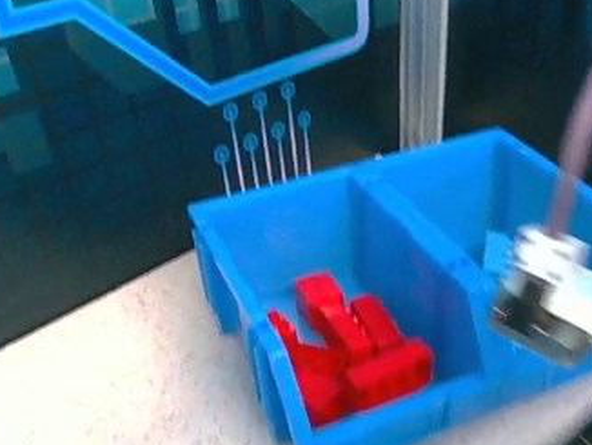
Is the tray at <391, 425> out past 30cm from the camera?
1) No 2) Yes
2
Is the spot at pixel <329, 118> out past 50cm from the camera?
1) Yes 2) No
1
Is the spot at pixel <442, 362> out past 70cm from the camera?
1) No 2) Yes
1
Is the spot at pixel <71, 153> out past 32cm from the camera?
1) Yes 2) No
1
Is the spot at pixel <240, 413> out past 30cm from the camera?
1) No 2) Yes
2
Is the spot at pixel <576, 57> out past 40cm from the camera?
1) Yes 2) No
1
